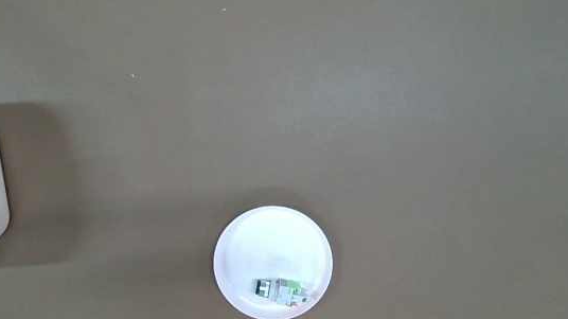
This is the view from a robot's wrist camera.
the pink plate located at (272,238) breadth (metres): 0.184
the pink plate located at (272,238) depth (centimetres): 64.4
